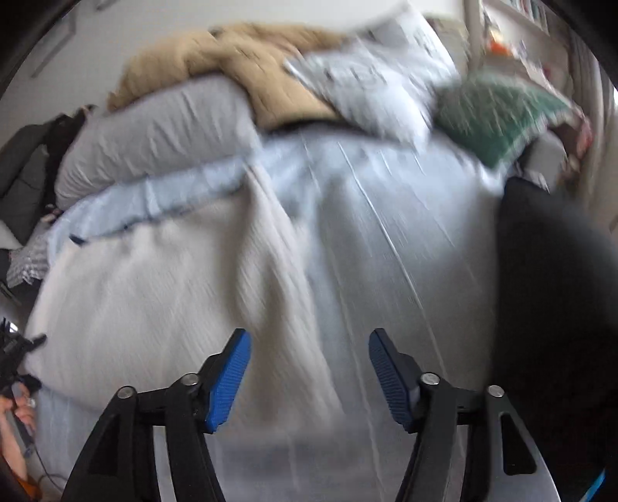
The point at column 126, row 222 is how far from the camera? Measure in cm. 37.3
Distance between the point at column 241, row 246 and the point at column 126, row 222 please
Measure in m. 0.321
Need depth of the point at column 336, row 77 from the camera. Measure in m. 0.399
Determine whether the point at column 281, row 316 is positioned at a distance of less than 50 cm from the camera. yep
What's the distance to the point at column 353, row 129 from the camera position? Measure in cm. 49.0
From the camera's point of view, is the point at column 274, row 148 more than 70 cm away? nope
